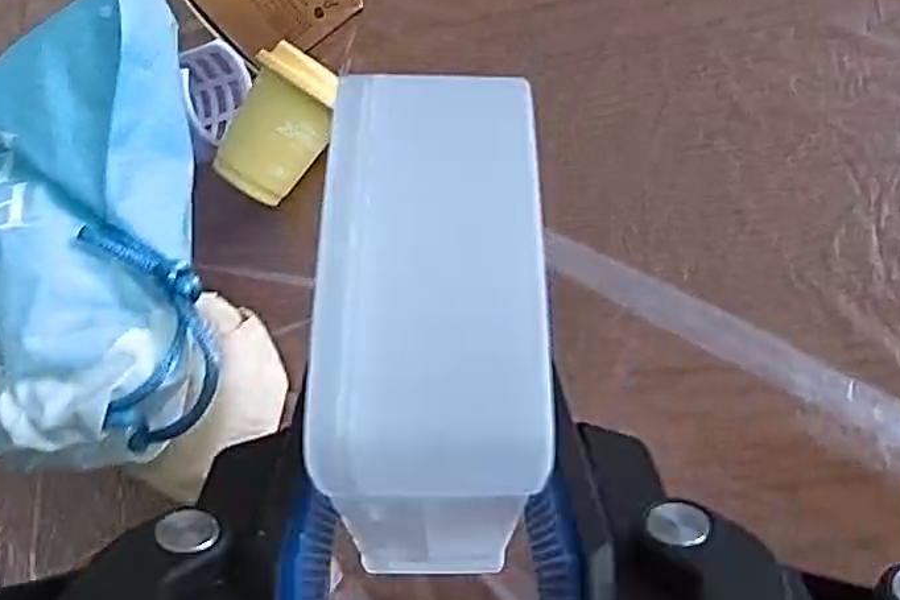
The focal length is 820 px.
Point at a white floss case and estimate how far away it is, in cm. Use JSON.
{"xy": [424, 297], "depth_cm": 8.4}
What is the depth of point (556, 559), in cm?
7.6
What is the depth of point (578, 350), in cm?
17.7
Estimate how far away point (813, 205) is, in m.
0.17
